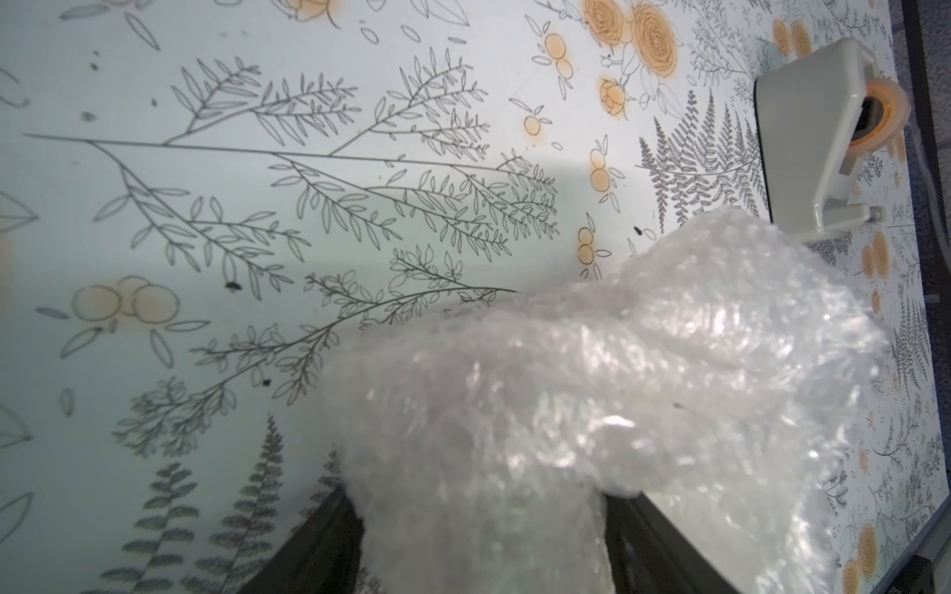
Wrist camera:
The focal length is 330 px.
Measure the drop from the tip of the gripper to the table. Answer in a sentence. To bring its tips level with the table, the hand must descend 24 mm.
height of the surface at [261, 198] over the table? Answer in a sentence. Measured up from the table, the surface at [261, 198] is at 0 mm.
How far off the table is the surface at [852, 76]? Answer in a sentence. Measured up from the table, the surface at [852, 76] is at 47 mm.
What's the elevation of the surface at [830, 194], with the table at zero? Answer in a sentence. Measured up from the table, the surface at [830, 194] is at 28 mm.
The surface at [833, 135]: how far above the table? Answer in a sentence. The surface at [833, 135] is 37 mm above the table.
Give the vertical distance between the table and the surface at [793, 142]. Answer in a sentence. Relative to the table, the height of the surface at [793, 142] is 17 mm.
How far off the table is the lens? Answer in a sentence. The lens's height over the table is 112 mm.
